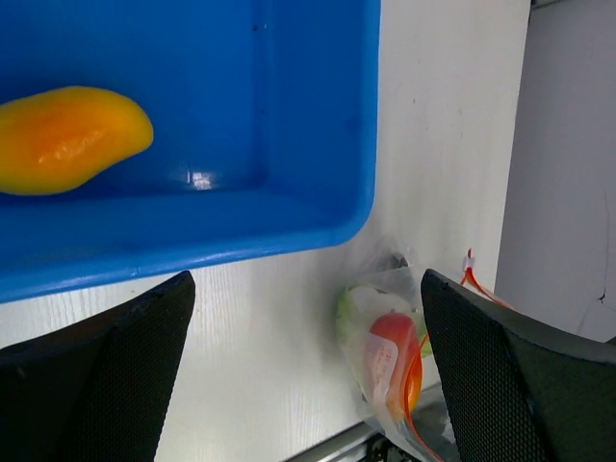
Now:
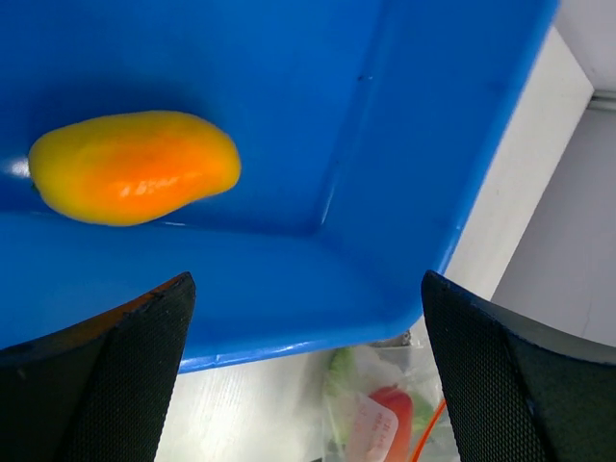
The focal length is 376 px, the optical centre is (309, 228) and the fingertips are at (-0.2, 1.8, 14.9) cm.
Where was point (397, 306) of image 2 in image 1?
[340, 215]
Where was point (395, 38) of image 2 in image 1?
out of view
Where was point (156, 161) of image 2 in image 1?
[60, 129]
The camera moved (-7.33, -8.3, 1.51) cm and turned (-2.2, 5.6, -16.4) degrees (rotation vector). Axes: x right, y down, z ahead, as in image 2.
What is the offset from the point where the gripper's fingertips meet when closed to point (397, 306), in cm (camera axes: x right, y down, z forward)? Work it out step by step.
In image 1: (340, 215)
Lens distortion: small
With the camera's turn undone = (340, 215) rotated by (2.2, -5.6, 16.4) degrees = (308, 205)
Shift in y = 205 - 306 = -101 px
Pixels from centre = 205 - 228 = -23 px
Depth = (focal length · move down - pixels from centre · move ahead) / shift = (376 · (-8.3) - (-23) · 1.51) / (-101) = (-3120.8 - (-34.73)) / (-101) = -3086.07 / (-101) = 30.6 cm
Right of the camera = (x - centre x) · depth / focal length = (397 - 309) · 30.6 / 376 = 7.2 cm
Down from the camera = (y - centre y) · depth / focal length = (306 - 228) · 30.6 / 376 = 6.3 cm
Offset = (right, down, depth) - fingertips = (7.2, 6.3, 30.6) - (-0.2, 1.8, 14.9) = (7.4, 4.5, 15.7) cm
Between the fingers? no
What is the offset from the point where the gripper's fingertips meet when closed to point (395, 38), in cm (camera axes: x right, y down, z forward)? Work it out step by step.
In image 1: out of view, so can't triangulate
Estimated depth ≈ 30.8 cm
Right of the camera = (x - centre x) · depth / focal length = (395 - 309) · 30.8 / 376 = 7.0 cm
Down from the camera = (y - centre y) · depth / focal length = (38 - 228) · 30.8 / 376 = -15.6 cm
Offset = (right, down, depth) - fingertips = (7.0, -15.6, 30.8) - (-0.2, 1.8, 14.9) = (7.2, -17.4, 15.9) cm
Between the fingers? no
